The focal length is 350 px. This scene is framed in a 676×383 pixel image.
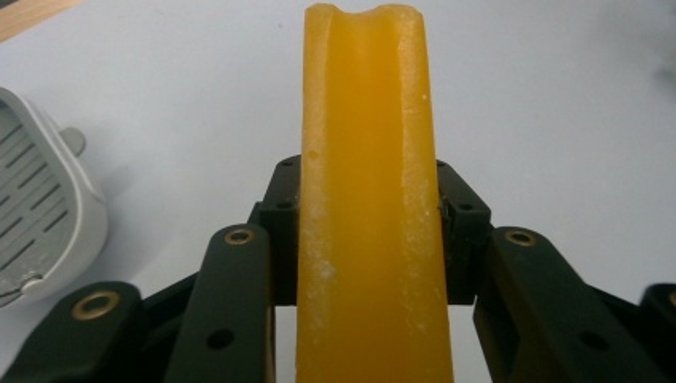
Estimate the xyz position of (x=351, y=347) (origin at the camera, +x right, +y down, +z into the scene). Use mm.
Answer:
(3, 31, 70)

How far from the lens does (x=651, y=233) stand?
0.244 m

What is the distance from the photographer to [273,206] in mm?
83

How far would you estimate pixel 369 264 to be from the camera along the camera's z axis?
0.074 meters

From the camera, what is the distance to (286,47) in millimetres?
285

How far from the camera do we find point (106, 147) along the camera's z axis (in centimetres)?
24.4

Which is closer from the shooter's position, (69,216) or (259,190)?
(69,216)

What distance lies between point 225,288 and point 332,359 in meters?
0.026

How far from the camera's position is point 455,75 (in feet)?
0.922

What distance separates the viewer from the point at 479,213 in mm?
79

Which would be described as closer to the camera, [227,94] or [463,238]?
[463,238]

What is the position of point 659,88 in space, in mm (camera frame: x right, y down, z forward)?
(270, -87, 290)

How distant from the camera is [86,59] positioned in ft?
0.885

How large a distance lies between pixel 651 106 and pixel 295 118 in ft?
0.955

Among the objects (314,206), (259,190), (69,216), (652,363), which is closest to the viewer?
(652,363)

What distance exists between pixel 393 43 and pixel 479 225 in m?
0.052

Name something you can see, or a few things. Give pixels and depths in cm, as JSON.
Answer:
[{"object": "grey slotted dish", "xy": [40, 216], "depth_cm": 18.9}, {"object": "block", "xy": [367, 160], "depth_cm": 8.2}]

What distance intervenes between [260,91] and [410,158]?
213 mm
